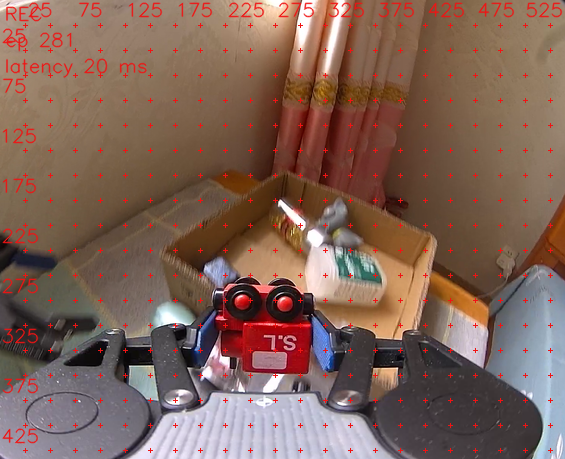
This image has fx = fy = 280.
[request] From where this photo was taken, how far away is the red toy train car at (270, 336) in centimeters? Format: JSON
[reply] {"value_cm": 11.1}
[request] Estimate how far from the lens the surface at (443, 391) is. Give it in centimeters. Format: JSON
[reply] {"value_cm": 5.1}
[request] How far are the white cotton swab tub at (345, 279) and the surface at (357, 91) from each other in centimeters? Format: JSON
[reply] {"value_cm": 46.4}
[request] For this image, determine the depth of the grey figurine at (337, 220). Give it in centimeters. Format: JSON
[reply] {"value_cm": 38.1}
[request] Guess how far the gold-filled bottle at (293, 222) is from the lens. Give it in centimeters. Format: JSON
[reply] {"value_cm": 37.6}
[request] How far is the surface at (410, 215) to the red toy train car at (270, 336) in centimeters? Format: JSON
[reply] {"value_cm": 123.8}
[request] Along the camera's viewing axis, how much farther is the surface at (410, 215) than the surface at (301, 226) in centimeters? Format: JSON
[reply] {"value_cm": 82.7}
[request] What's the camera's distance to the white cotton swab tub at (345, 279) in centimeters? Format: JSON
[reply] {"value_cm": 29.2}
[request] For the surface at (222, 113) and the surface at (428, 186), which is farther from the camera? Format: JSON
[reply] {"value": "surface at (428, 186)"}
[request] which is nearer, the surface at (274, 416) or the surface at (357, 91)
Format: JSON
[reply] {"value": "surface at (274, 416)"}
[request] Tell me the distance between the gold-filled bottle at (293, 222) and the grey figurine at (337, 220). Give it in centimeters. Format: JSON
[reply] {"value_cm": 6.0}
